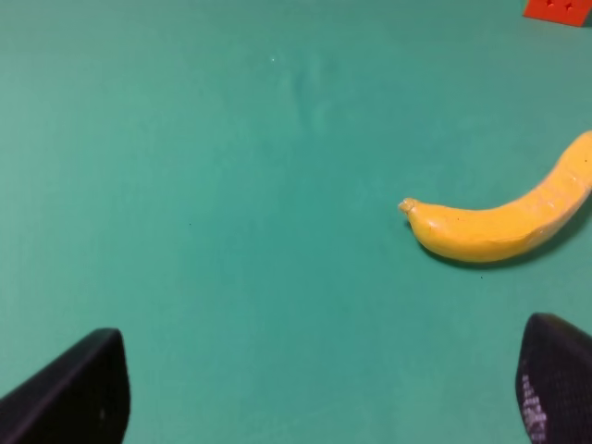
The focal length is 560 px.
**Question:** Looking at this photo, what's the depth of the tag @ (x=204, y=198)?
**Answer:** not visible

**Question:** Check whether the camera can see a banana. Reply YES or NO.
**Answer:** YES

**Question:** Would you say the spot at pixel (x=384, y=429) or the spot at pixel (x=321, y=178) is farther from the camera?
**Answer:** the spot at pixel (x=321, y=178)

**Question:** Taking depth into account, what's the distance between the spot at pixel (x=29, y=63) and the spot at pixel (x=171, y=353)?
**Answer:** 11.7 inches

